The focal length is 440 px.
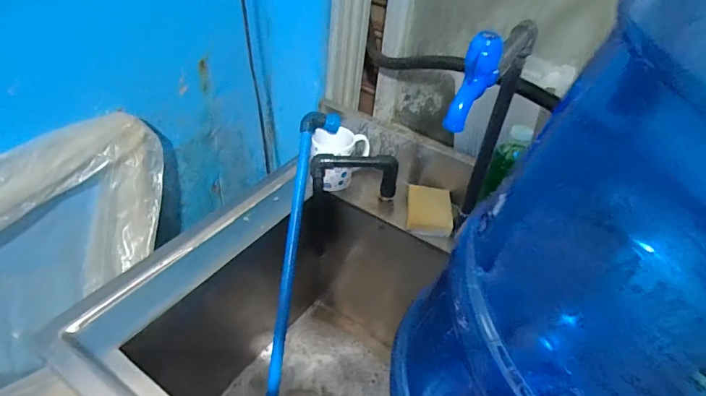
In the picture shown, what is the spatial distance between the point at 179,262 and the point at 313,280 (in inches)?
15.97

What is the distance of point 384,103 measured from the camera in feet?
3.12

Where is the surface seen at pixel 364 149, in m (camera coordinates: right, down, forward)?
(0.022, -0.095, 0.856)

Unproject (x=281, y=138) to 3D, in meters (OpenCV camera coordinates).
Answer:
(-0.167, -0.140, 1.035)

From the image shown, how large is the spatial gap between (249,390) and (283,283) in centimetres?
25.6

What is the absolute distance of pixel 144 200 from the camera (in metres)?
0.75

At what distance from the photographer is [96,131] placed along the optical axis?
668mm

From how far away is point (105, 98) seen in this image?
0.70 metres

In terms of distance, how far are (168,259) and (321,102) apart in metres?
0.42

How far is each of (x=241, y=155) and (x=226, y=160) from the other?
4.5 cm

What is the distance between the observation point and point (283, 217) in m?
0.77

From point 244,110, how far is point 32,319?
21.32 inches

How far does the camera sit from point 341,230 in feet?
2.80

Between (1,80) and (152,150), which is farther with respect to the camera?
(152,150)

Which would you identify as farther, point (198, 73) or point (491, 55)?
point (198, 73)

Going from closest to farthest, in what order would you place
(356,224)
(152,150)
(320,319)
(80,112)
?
(80,112)
(152,150)
(356,224)
(320,319)

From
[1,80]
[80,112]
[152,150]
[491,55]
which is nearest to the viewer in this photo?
[491,55]

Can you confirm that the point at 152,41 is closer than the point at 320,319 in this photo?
Yes

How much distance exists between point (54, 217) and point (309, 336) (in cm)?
53.7

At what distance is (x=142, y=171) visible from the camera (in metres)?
0.74

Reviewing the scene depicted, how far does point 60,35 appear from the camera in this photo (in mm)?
615

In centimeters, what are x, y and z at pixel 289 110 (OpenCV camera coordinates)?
(-14.2, -19.7, 98.7)

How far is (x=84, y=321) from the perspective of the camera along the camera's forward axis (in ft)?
1.91
